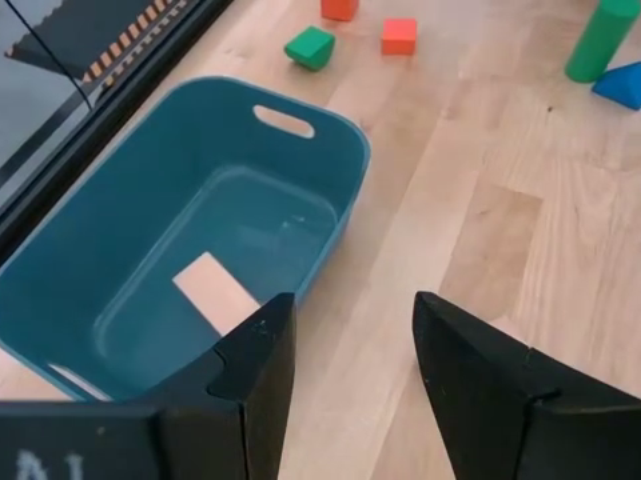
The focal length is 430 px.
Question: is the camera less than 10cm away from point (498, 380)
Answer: Yes

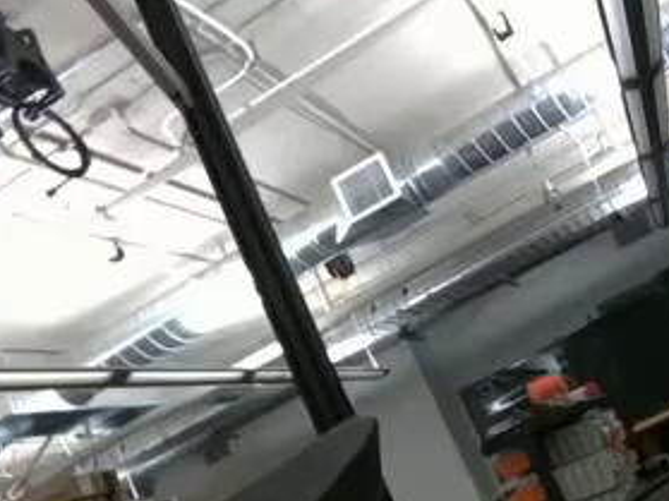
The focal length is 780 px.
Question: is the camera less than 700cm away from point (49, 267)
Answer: Yes

